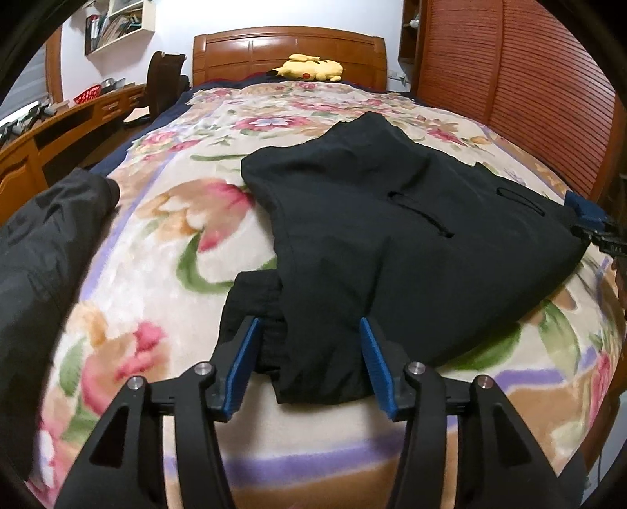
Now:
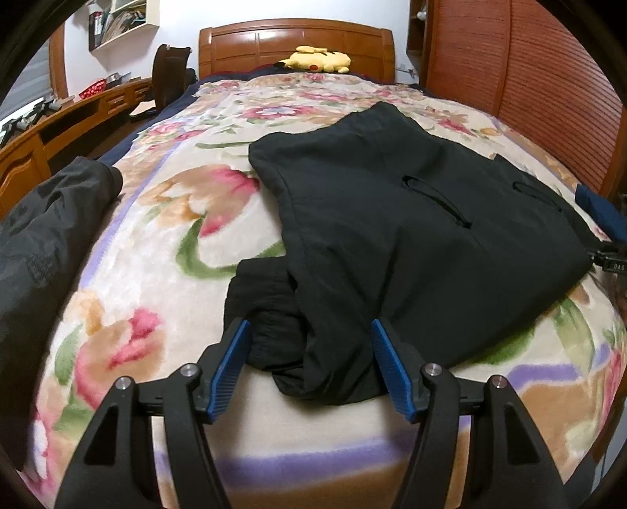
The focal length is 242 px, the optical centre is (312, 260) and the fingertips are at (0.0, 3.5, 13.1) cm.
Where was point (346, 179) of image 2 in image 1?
[335, 198]
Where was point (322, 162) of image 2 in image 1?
[312, 178]
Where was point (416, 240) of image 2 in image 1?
[401, 250]
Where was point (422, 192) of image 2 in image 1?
[407, 206]
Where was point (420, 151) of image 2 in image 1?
[405, 166]
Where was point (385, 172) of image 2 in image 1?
[371, 188]
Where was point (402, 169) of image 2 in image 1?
[387, 184]
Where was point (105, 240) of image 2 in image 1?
[104, 253]
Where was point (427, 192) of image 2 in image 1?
[412, 206]
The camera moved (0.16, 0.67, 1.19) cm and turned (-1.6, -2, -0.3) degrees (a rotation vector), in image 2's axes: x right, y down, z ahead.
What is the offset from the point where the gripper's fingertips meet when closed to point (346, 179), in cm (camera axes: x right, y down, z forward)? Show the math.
Match in image 1: (335, 198)
Lens distortion: too large to triangulate
Depth ~ 19.0 cm
Right of the camera ~ 2.8 cm
Down from the camera ~ -6.7 cm
Offset = (right, down, depth) - fingertips = (2.8, -6.7, 19.0) - (0.0, 3.5, 13.1) = (2.8, -10.2, 5.9) cm
Between the fingers? no
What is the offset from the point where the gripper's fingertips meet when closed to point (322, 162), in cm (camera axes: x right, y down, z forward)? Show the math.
Match in image 1: (312, 178)
Lens distortion: too large to triangulate
Depth ~ 22.1 cm
Right of the camera ~ 1.0 cm
Down from the camera ~ -9.5 cm
Offset = (right, down, depth) - fingertips = (1.0, -9.5, 22.1) - (0.0, 3.5, 13.1) = (1.0, -13.0, 9.0) cm
Between the fingers? no
